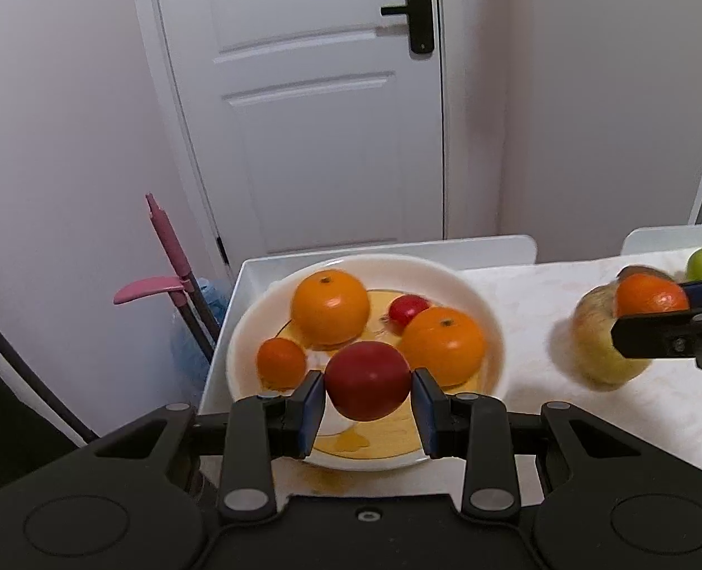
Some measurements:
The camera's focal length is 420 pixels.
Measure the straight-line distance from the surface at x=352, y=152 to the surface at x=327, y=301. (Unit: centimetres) Somewhere around 97.6 centimetres.
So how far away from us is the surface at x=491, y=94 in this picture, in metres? It's about 1.060 metres away.
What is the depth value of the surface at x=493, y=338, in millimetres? Depth: 283 millimetres.
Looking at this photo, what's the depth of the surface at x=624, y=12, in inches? 17.4 inches, roughly.
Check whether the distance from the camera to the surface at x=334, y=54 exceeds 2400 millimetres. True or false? false
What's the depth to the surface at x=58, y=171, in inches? Approximately 25.2 inches.
